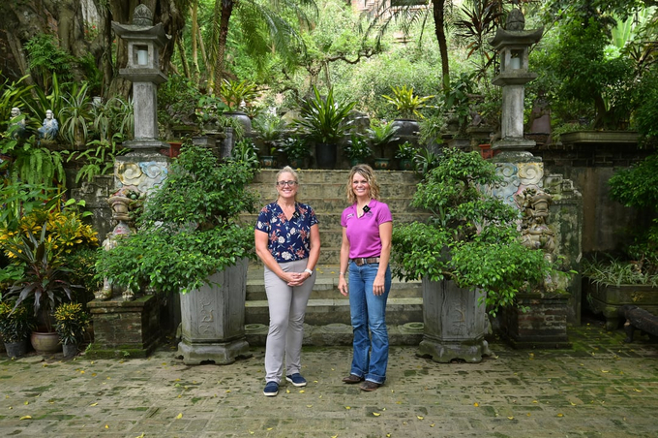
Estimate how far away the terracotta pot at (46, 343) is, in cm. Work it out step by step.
Endpoints: (30, 342), (61, 342)
True span ~ 28.5 cm
Apparent span = 61 - 30 = 31 px
Focal length ~ 490 px
Distance = focal length * true span / apparent span = 490 * 28.5 / 31 = 450.5 cm
